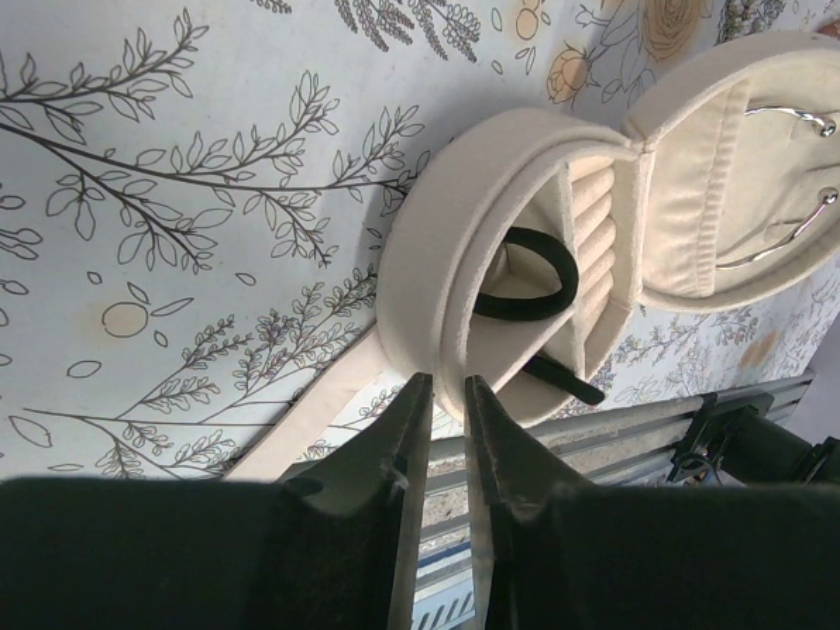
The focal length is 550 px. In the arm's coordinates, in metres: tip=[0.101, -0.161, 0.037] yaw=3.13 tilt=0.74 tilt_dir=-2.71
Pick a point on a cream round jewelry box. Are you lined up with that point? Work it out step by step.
Cream round jewelry box: at (756, 157)
Going straight down, the gripper lands at: (405, 359)
Offset right in the picture ≈ 0.122 m
Offset up in the picture ≈ 0.043 m
Picture right, in the arm's axes = (cos(yaw), sin(yaw)) = (cos(3.13), sin(3.13)) = (-1.000, 0.012)
Picture up, in the arm's axes = (-sin(yaw), cos(yaw)) = (-0.012, -1.000)
Move = offset right * picture right + offset up * picture up = 0.122 * (-1.000, 0.012) + 0.043 * (-0.012, -1.000) = (-0.123, -0.042) m
Target = tip + move = (0.101, -0.161) + (-0.123, -0.042) = (-0.022, -0.203) m
Length of the move = sqrt((-0.123)^2 + (-0.042)^2) = 0.130 m
Lined up (within 0.02 m)? 0.130 >= 0.02, so no
